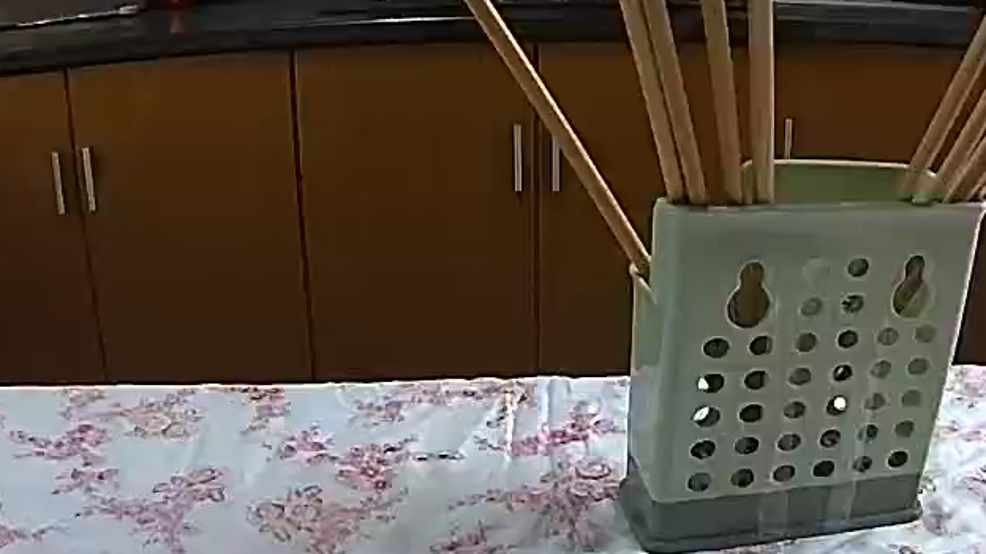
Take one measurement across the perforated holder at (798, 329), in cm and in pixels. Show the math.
Physical size ≈ 15.8 cm
Edge pixels: (792, 537), (815, 161)
Apparent size = √((815 - 792)² + (537 - 161)²) = 377 px
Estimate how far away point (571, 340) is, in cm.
166.2
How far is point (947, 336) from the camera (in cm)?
36.4
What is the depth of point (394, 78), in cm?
148.9
